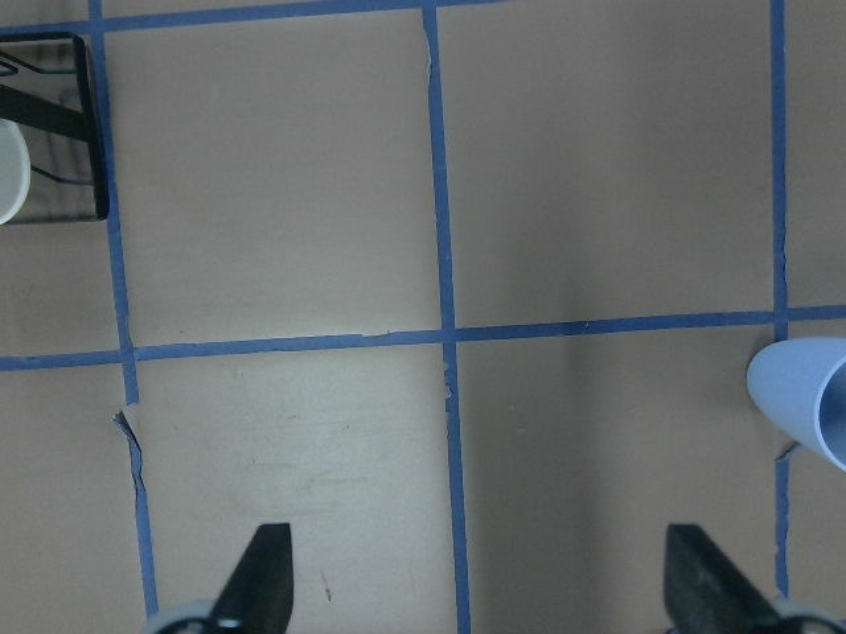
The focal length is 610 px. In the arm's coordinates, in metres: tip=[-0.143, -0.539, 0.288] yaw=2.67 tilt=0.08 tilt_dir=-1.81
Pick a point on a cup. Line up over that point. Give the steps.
Cup: at (797, 375)
Going straight down, the gripper lands at: (454, 383)
Gap right in the image ≈ 0.208 m
Gap up in the image ≈ 0.013 m
Image right, in the arm's axes = (cos(yaw), sin(yaw)) = (cos(2.67), sin(2.67)) = (-0.891, 0.454)
Image up, in the arm's axes = (-sin(yaw), cos(yaw)) = (-0.454, -0.891)
Move = gap right * image right + gap up * image up = 0.208 * (-0.891, 0.454) + 0.013 * (-0.454, -0.891) = (-0.191, 0.083) m
Goal = tip + move = (-0.143, -0.539) + (-0.191, 0.083) = (-0.334, -0.456) m
Length of the move = sqrt((-0.191)^2 + 0.083^2) = 0.208 m
Already lined up (within 0.02 m)? 0.208 >= 0.02, so no
